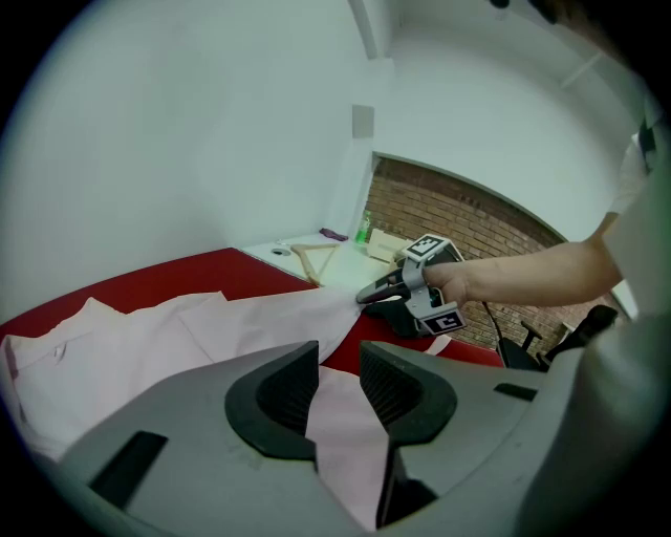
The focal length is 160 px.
<question>Does the camera see the spot at pixel (387,159) at a greater distance than the spot at pixel (316,234)?
(1) Yes (2) No</question>
<answer>1</answer>
<question>From this vantage point, how far off is the spot at pixel (376,180)?
(1) 198.8 cm (2) 115.4 cm</question>
<answer>2</answer>
<question>Tell me which of the spot at pixel (414,361) and the spot at pixel (244,162) sits nearer to the lens.
(1) the spot at pixel (244,162) (2) the spot at pixel (414,361)</question>
<answer>2</answer>
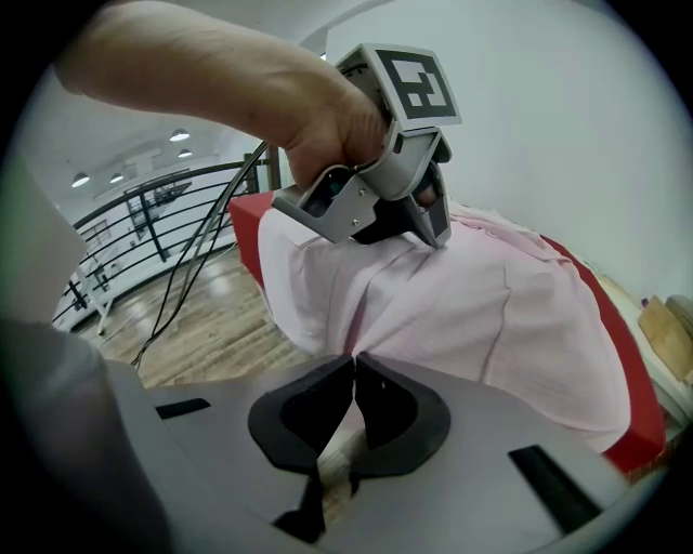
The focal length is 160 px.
<question>Does the camera see the spot at pixel (347,303) at a greater distance than the spot at pixel (445,157)?
(1) No (2) Yes</question>
<answer>2</answer>
<question>From this vantage point, how far off is the spot at pixel (204,294)?
(1) 189.2 cm (2) 110.3 cm</question>
<answer>2</answer>
<question>Tell me which of the spot at pixel (212,193) and the spot at pixel (468,293) sits nearer to the lens.
(1) the spot at pixel (212,193) (2) the spot at pixel (468,293)</question>
<answer>2</answer>
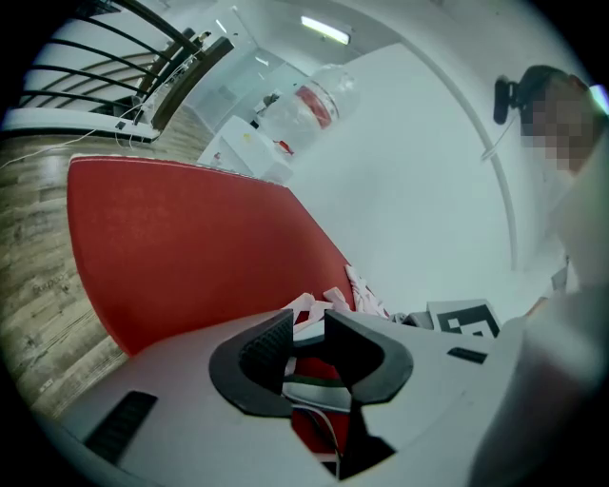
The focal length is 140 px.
<question>Does the camera see the spot at pixel (216,258) at a greater distance than the spot at pixel (242,149)?
(1) Yes (2) No</question>
<answer>2</answer>
<question>From this vantage point, how far off is the spot at pixel (180,308)?
(1) 8.3 cm (2) 18.9 cm (3) 12.5 cm</question>
<answer>1</answer>
<question>Tell me which of the spot at pixel (284,257) and the spot at pixel (405,236) sits nearer to the lens.
(1) the spot at pixel (284,257) (2) the spot at pixel (405,236)</question>
<answer>1</answer>
